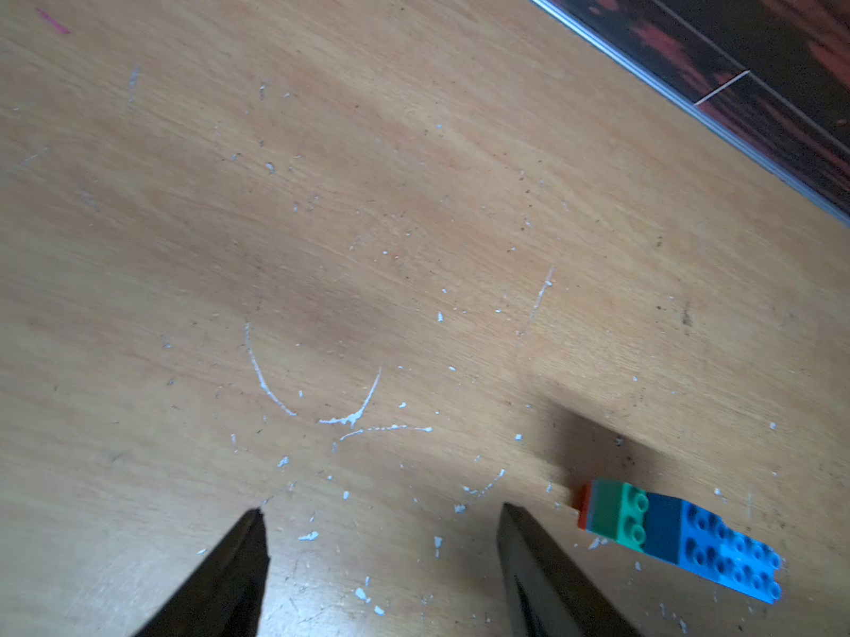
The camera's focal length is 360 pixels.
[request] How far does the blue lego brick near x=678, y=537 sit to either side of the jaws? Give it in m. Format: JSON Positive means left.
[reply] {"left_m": -0.176}
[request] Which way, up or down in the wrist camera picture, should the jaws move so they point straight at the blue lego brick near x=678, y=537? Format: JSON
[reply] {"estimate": "down"}
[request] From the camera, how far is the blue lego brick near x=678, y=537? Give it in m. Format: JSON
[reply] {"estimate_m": 0.207}
